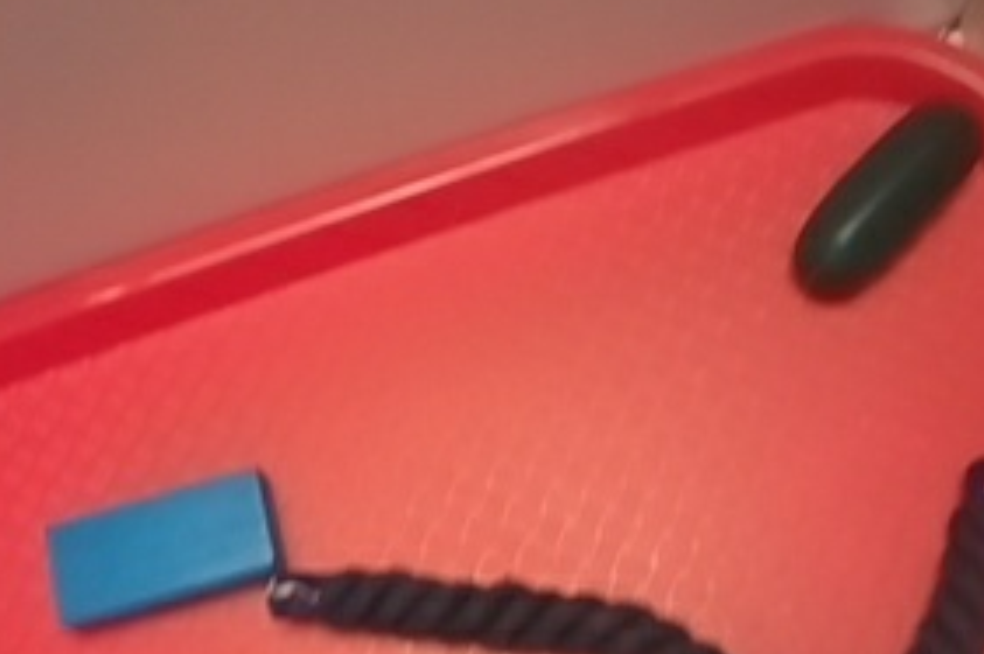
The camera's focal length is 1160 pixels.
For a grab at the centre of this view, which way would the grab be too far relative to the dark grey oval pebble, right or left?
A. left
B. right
A
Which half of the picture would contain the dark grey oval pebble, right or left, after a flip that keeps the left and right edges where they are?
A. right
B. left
A
